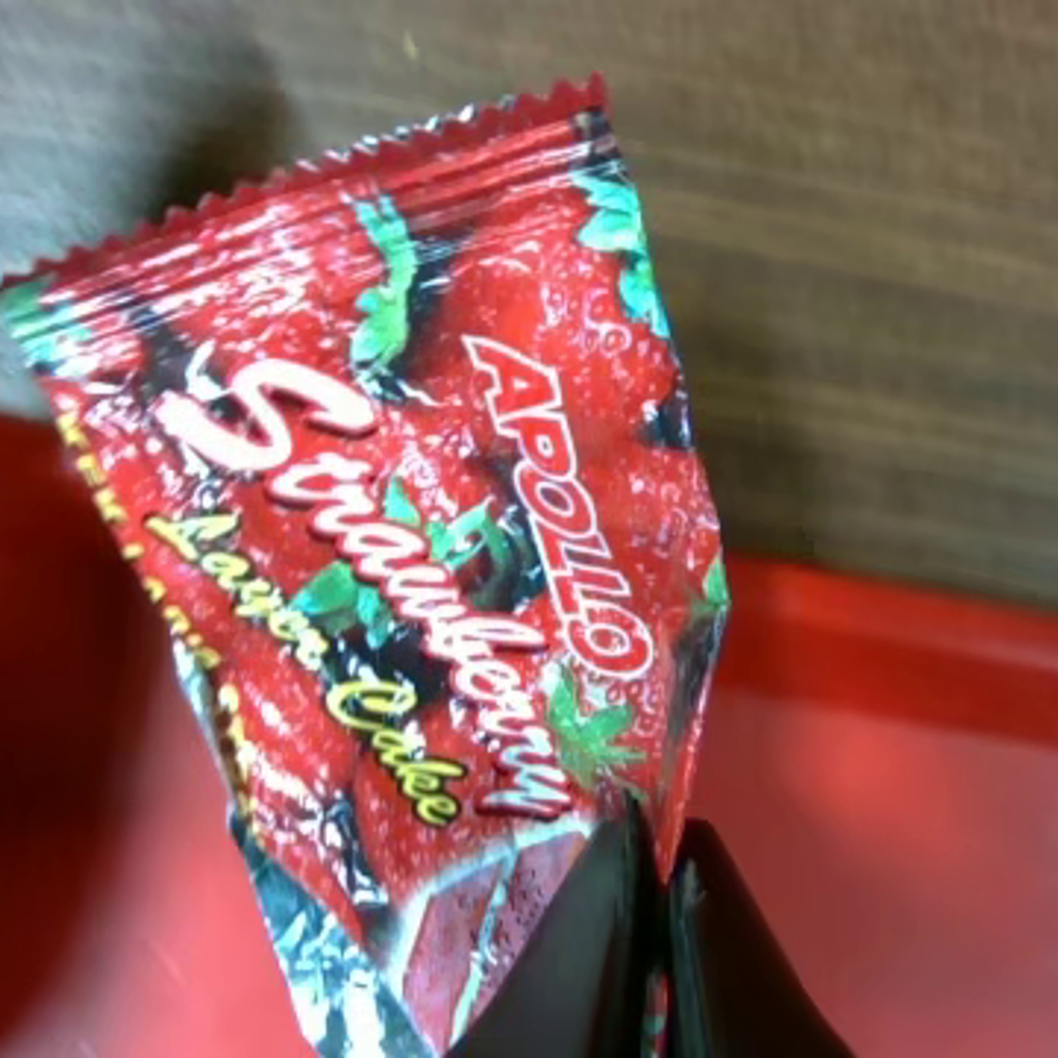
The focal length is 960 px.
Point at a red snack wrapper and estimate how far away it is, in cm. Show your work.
Position in the image: (412, 504)
Endpoints: (193, 710), (717, 536)
Apparent size = √((717 - 193)² + (710 - 536)²) = 552 px
Physical size ≈ 5.5 cm
Distance from the camera = focal length × physical size / apparent size = 960 × 5.5 / 552 = 9.6 cm
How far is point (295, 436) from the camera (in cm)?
8.8
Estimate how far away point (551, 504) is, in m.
0.088
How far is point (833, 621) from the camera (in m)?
0.105
